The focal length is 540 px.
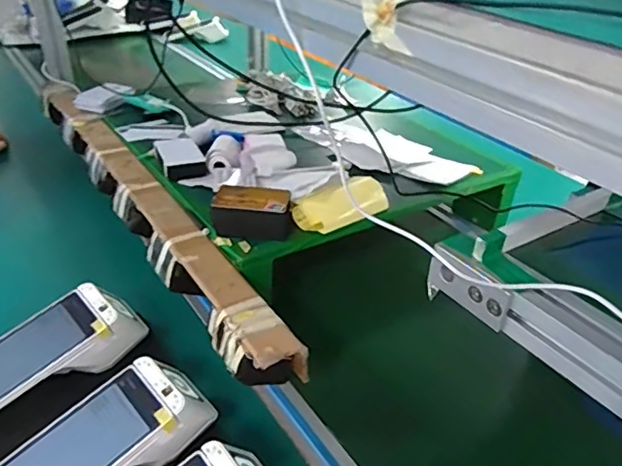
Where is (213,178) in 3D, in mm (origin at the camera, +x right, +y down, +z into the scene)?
(-135, -75, 761)

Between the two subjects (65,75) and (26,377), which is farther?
(65,75)

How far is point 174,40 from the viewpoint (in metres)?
1.734

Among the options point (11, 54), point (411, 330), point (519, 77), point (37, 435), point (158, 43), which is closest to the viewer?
point (519, 77)

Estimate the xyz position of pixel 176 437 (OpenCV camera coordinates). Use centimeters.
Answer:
(-12.0, 18.3, 48.7)

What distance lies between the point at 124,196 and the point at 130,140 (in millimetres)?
174

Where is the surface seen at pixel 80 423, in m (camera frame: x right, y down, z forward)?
(-0.205, 0.170, 0.486)

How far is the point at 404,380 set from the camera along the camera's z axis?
0.797m

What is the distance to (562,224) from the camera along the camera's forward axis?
50.5cm

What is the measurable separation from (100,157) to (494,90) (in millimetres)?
668

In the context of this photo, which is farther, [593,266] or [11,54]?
[11,54]

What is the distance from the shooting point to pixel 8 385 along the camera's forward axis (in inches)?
21.05

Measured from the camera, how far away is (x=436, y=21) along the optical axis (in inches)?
11.81

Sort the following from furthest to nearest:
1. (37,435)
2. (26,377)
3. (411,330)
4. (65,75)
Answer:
(65,75), (411,330), (26,377), (37,435)

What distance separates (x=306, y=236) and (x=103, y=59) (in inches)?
53.69

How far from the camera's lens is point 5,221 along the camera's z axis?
37.65 inches

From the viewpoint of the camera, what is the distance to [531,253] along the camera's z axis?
0.516 meters

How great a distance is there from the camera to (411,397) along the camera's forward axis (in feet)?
2.587

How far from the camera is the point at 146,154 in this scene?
0.815m

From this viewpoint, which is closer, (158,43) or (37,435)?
(37,435)

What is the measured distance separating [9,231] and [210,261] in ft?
1.801

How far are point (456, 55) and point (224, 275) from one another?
0.373 m

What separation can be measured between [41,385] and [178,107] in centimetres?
54.4
